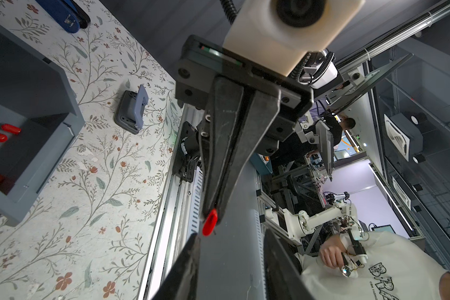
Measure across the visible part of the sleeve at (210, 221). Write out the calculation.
Real size ≈ 1.7 cm
Edge pixels: (204, 236), (216, 210)
Size in pixels = √((216 - 204)² + (236 - 210)²) = 29 px
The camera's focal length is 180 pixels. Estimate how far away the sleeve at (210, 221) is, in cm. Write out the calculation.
Distance = focal length × real size / size in pixels = 180 × 1.7 / 29 = 10.6 cm
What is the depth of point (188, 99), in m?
0.151
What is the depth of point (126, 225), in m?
0.340
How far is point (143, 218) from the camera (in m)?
0.373
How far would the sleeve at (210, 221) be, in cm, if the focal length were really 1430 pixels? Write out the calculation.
Distance = focal length × real size / size in pixels = 1430 × 1.7 / 29 = 83.8 cm
